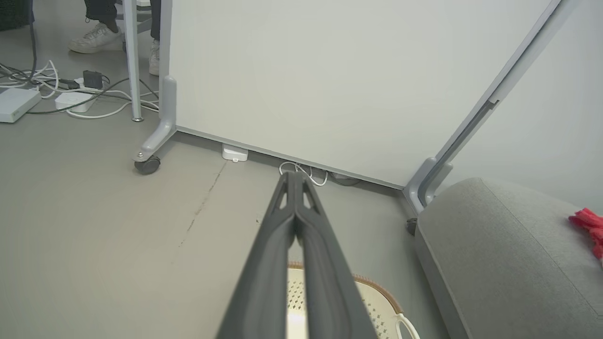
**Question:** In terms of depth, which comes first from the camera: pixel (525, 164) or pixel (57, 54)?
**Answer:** Pixel (525, 164)

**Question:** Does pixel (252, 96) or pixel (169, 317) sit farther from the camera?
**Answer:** Pixel (252, 96)

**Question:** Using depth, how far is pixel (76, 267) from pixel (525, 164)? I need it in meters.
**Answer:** 1.446 metres

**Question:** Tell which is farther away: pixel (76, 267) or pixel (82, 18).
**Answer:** Pixel (82, 18)

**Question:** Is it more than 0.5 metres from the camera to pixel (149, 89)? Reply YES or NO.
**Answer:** YES

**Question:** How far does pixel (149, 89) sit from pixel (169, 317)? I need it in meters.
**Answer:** 1.068 metres

